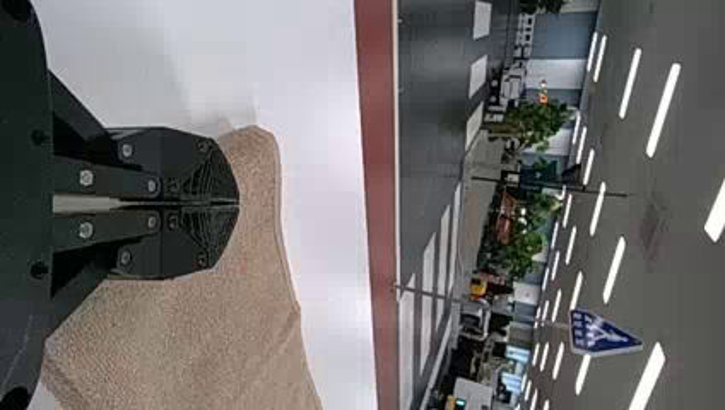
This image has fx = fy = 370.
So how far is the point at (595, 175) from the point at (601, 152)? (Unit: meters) 0.535 m
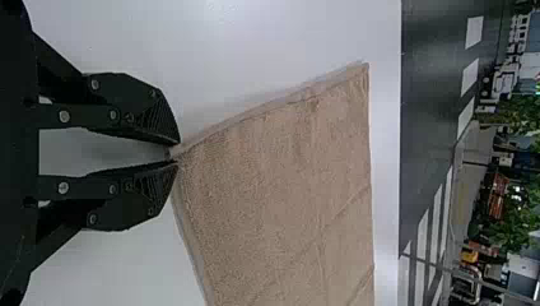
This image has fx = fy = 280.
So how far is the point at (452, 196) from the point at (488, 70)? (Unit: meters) 4.647 m
